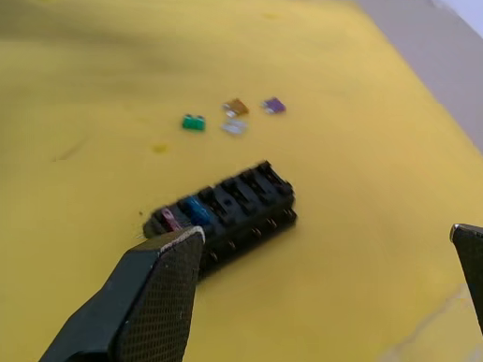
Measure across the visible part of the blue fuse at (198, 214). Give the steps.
Actual size ≈ 1.9 cm
Endpoints: (192, 196), (203, 225)
Size in pixels = √((203 - 192)² + (225 - 196)²) = 31 px
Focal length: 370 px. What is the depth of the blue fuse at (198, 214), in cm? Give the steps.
Distance = focal length · actual size / size in pixels = 370 · 1.9 / 31 = 22.7 cm
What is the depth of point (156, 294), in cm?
7.0
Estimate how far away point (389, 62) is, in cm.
47.3
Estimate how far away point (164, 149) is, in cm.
27.9
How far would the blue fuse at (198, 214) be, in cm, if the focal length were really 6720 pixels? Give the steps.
Distance = focal length · actual size / size in pixels = 6720 · 1.9 / 31 = 411.9 cm
